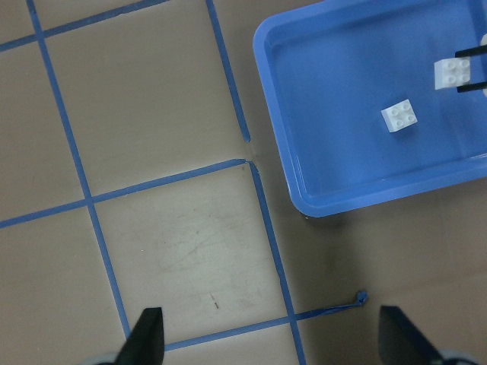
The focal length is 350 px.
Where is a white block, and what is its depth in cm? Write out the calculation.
Location: (399, 117)
Opposite edges: (394, 105), (403, 127)
Span in pixels = √((403 - 394)² + (127 - 105)²) = 24 px
Real span ≈ 3.1 cm
Depth = focal length · real span / span in pixels = 350 · 3.1 / 24 = 45.2 cm
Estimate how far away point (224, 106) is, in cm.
49.4
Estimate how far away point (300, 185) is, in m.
0.488
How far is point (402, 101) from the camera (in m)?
0.481
